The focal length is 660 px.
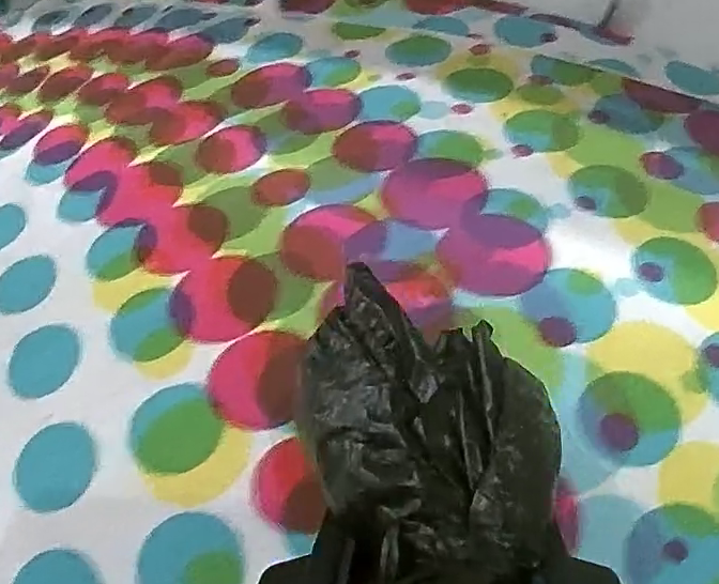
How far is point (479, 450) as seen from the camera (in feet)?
0.327

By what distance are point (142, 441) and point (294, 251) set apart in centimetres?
6.5

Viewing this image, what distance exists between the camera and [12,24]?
0.328 m

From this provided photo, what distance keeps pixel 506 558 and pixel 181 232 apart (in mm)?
139

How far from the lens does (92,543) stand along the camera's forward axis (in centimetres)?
13.0

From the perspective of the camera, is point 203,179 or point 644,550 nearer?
point 644,550

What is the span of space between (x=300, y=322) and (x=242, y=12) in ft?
0.619

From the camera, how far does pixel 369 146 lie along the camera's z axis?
20.6 cm

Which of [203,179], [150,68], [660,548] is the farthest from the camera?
[150,68]

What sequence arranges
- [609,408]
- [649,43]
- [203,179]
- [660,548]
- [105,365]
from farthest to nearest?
[649,43] → [203,179] → [105,365] → [609,408] → [660,548]

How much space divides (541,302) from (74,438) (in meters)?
0.121

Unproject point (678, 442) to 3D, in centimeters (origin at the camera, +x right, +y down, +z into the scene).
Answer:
(6.9, 3.2, 12.8)

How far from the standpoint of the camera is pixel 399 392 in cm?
10.6

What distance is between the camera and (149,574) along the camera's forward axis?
12.5cm

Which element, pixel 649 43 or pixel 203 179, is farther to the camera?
pixel 649 43

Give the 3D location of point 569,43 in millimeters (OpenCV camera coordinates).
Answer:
(79, -99, 236)

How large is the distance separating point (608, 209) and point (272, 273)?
9.5cm

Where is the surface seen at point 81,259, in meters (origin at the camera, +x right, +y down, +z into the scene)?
(-0.086, -0.011, 0.190)

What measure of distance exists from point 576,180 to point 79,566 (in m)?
0.167

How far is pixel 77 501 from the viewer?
0.451 ft

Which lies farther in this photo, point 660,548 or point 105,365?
point 105,365

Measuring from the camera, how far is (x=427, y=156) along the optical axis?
199mm

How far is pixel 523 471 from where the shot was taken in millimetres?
99
